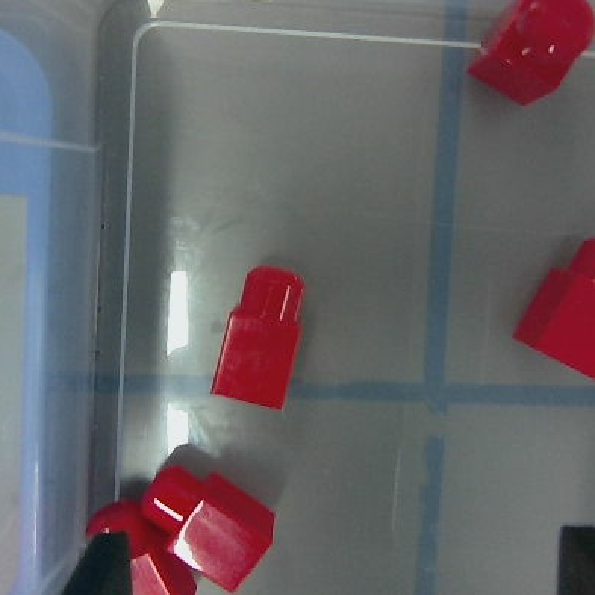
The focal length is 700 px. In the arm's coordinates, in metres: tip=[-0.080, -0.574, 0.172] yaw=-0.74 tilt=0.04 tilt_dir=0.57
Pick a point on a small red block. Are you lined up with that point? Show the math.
Small red block: pixel (262, 333)
Going straight down, the gripper lands at: (311, 385)
Offset right in the picture ≈ -0.021 m
Offset up in the picture ≈ 0.031 m
Picture right, in the arm's axes = (cos(yaw), sin(yaw)) = (cos(-0.74), sin(-0.74)) = (0.738, -0.674)
Picture up, in the arm's axes = (-sin(yaw), cos(yaw)) = (0.674, 0.738)
Move = offset right × picture right + offset up × picture up = -0.021 × (0.738, -0.674) + 0.031 × (0.674, 0.738) = (0.005, 0.037) m
New position = tip + move = (-0.080, -0.574) + (0.005, 0.037) = (-0.075, -0.537) m
Length of the move = √(0.005² + 0.037²) = 0.037 m
Lined up (within 0.02 m)? 0.037 ≥ 0.02, so no
